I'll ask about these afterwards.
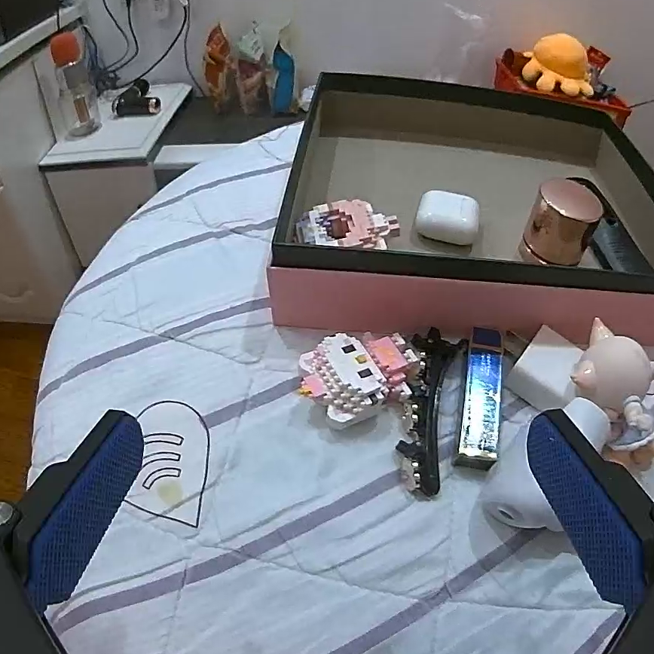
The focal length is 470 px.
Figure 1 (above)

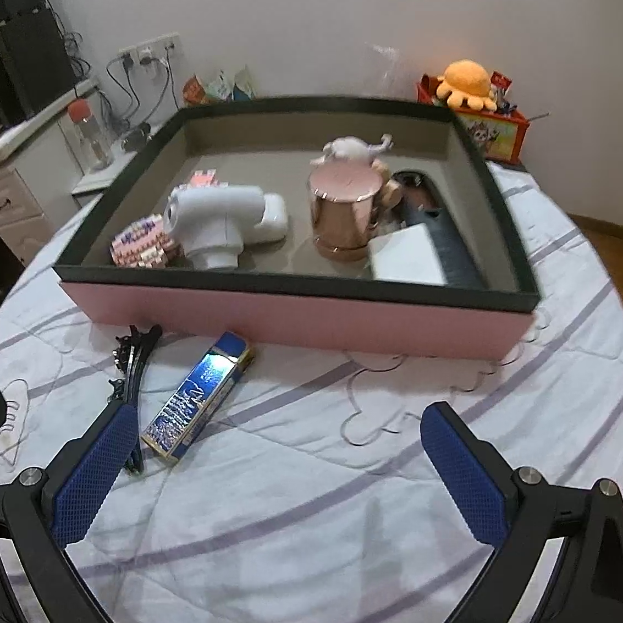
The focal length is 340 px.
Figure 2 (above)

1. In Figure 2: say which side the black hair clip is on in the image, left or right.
left
